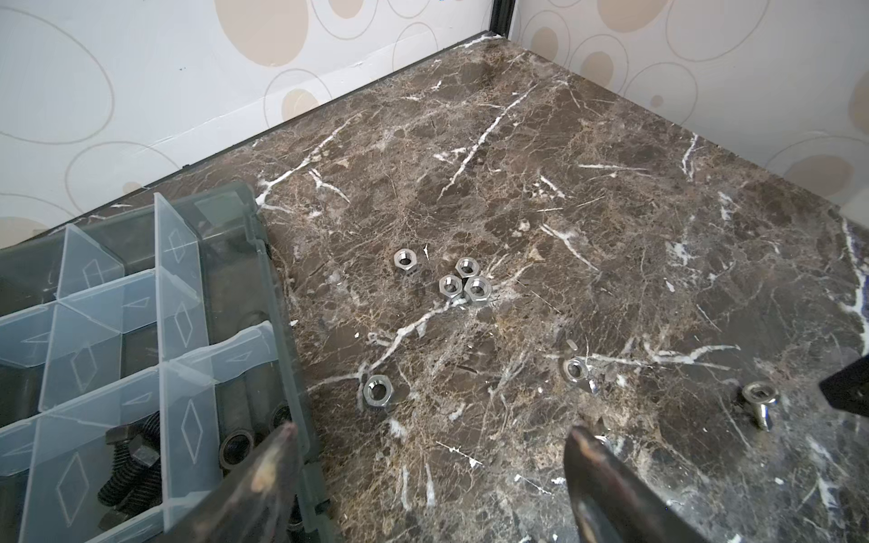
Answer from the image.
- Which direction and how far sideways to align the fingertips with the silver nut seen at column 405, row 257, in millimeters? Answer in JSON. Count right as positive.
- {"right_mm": -25}
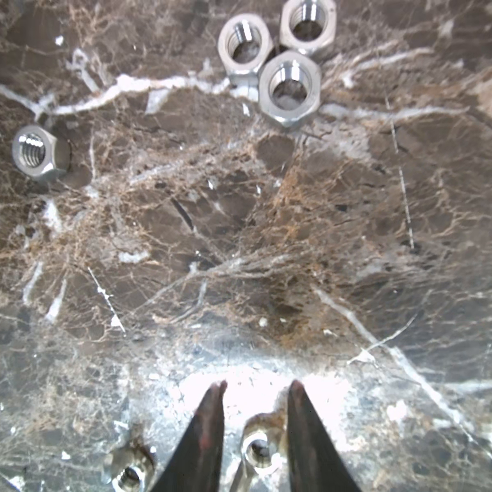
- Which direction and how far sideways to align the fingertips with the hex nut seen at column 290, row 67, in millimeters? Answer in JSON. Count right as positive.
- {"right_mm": 13}
